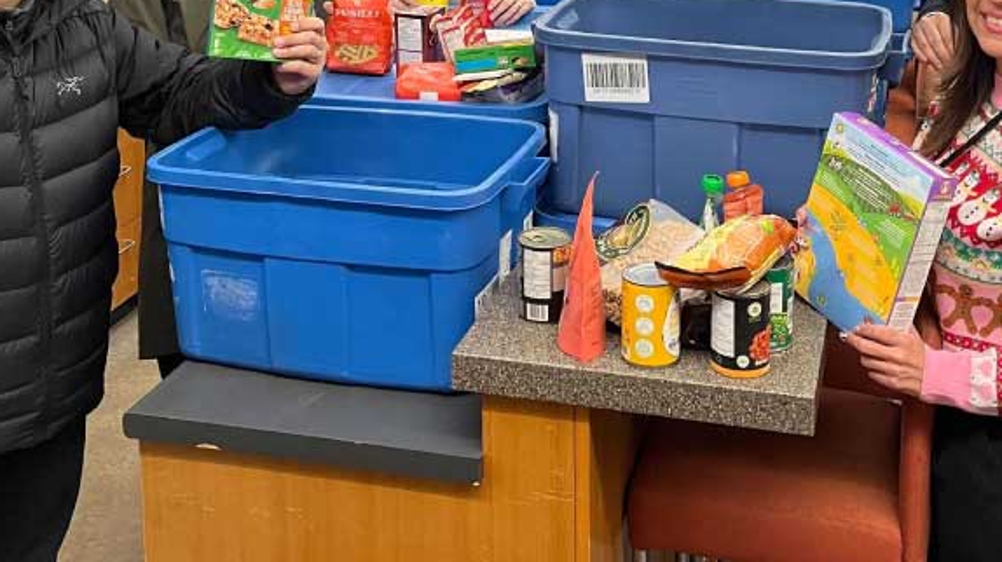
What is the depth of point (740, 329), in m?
1.830
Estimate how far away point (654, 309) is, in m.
1.856
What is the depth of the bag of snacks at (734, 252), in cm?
186.1
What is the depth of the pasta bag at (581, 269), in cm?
188.9
